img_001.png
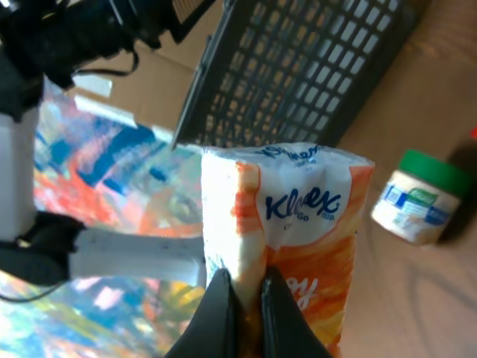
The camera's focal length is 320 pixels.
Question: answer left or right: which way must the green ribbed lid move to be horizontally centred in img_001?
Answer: Left.

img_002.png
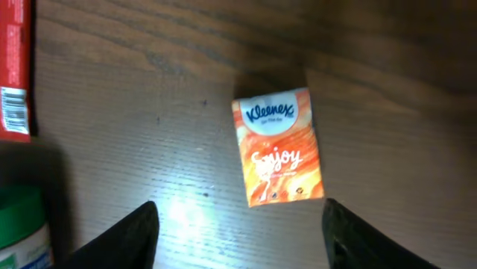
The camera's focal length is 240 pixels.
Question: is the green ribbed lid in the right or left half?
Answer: Left.

